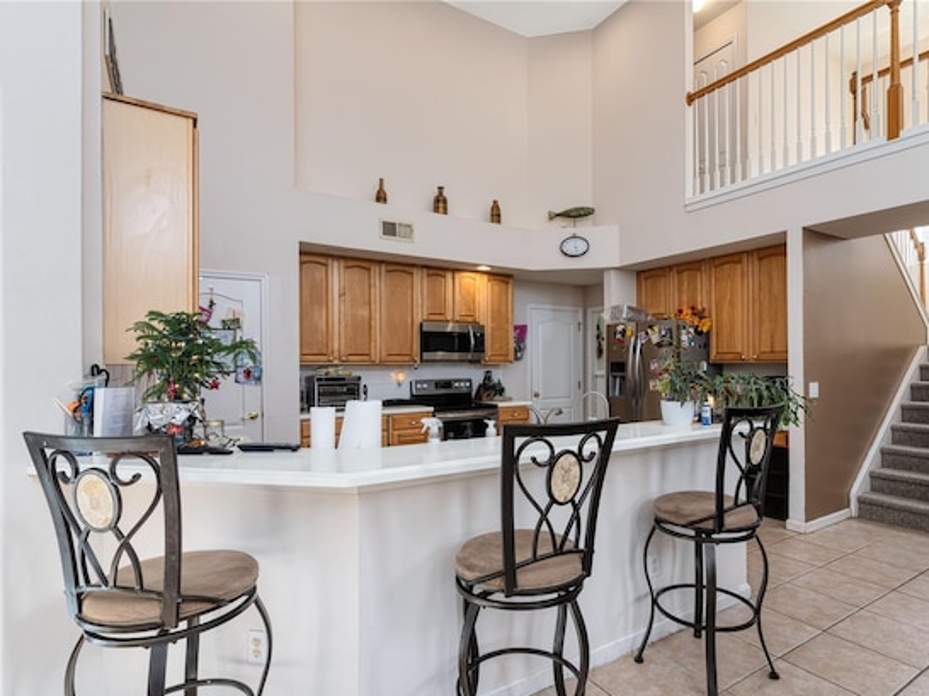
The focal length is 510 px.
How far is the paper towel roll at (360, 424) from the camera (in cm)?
186.6
